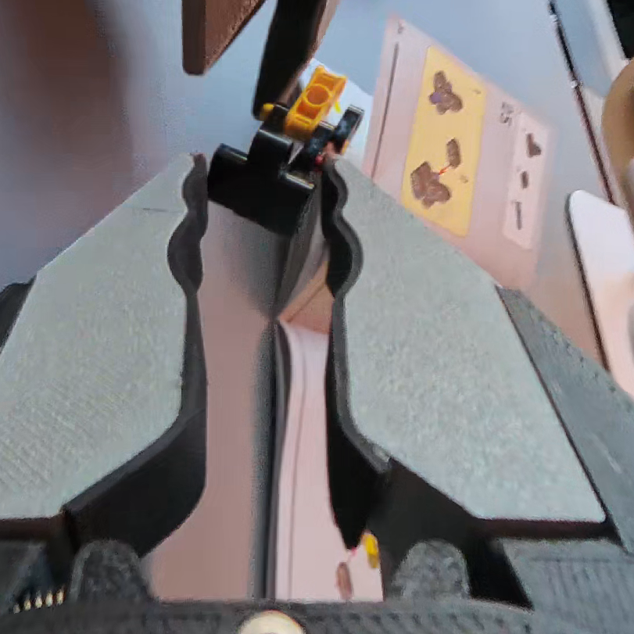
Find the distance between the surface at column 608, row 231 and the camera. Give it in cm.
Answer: 46.0 cm
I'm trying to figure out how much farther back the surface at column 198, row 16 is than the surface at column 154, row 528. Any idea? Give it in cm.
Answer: 5.7 cm
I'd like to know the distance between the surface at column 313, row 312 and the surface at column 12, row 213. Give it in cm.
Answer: 9.9 cm
